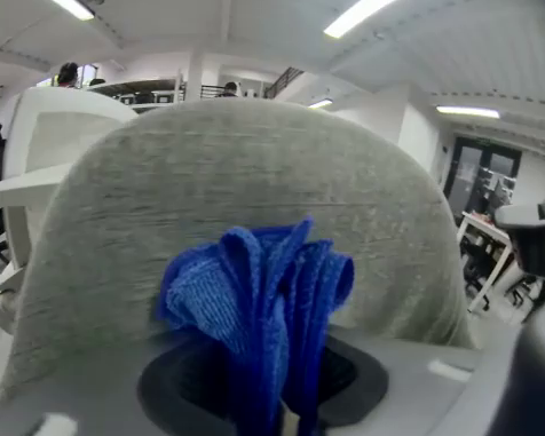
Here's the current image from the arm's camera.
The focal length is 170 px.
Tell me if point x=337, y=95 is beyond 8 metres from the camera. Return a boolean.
False

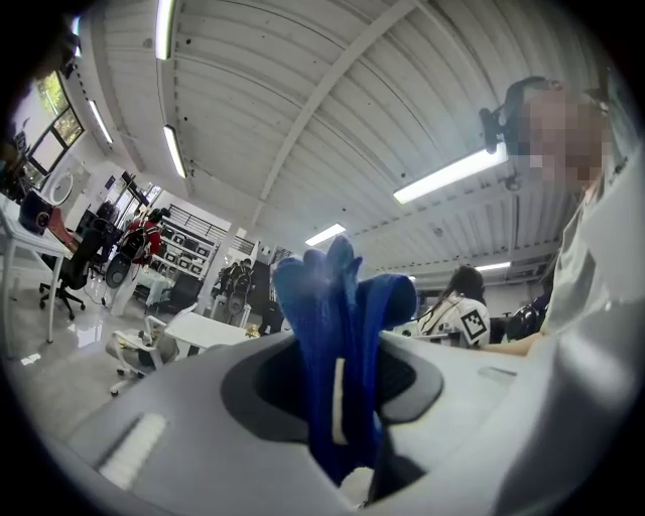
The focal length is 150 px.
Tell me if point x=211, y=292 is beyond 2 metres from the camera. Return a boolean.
True

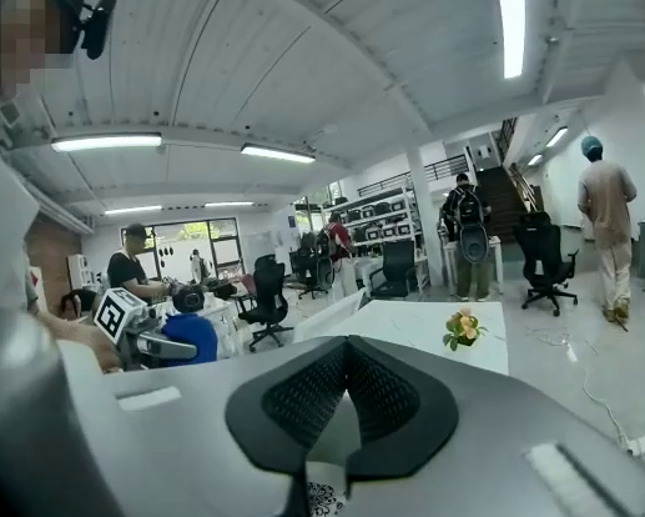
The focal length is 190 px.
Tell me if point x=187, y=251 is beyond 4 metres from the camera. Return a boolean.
True

